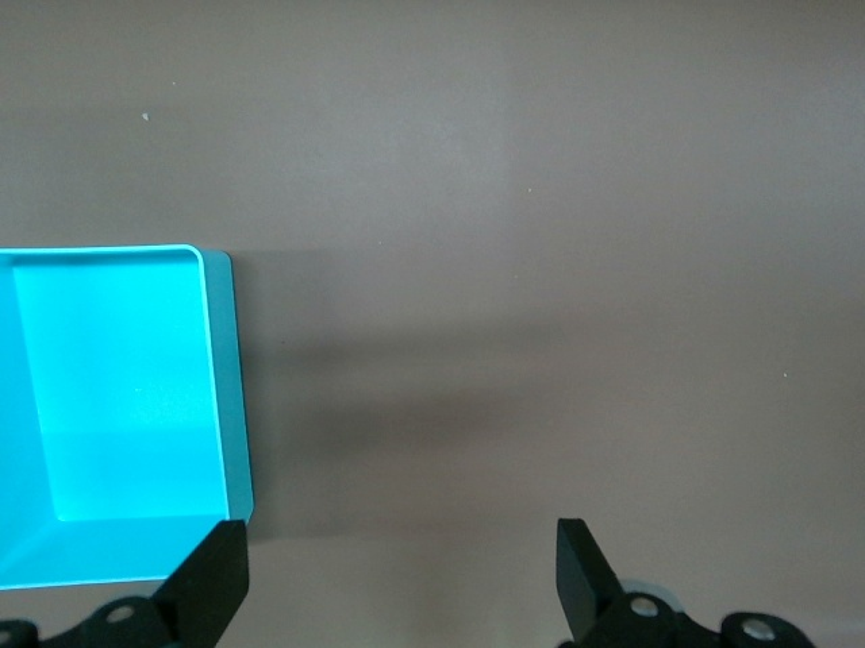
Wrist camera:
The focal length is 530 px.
Prompt: Align with the bin at pixel (223, 390): left or right?
Response: left

Prompt: What is the remaining forward travel for the fingers to reach the bin at pixel (223, 390)?
Response: 327mm

